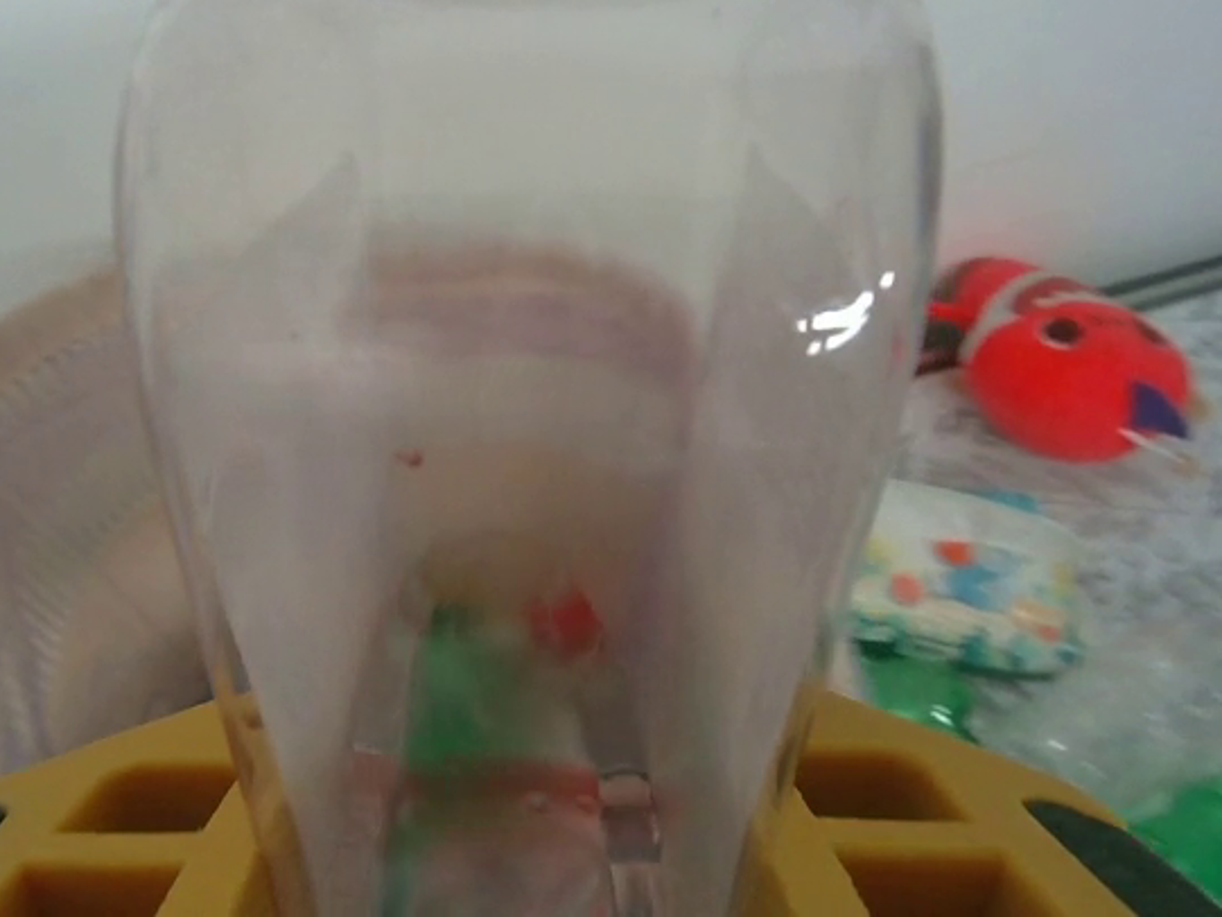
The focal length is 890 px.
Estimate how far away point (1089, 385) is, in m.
0.493
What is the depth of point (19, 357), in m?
0.287
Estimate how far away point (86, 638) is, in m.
0.334
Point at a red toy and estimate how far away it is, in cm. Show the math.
Pixel: (1074, 376)
Edge pixels: (930, 311), (1188, 425)
Size in pixels = sqrt((1188 - 930)^2 + (425 - 311)^2) = 282 px
Physical size ≈ 16.2 cm
Depth = focal length * physical size / size in pixels = 890 * 16.2 / 282 = 51.1 cm
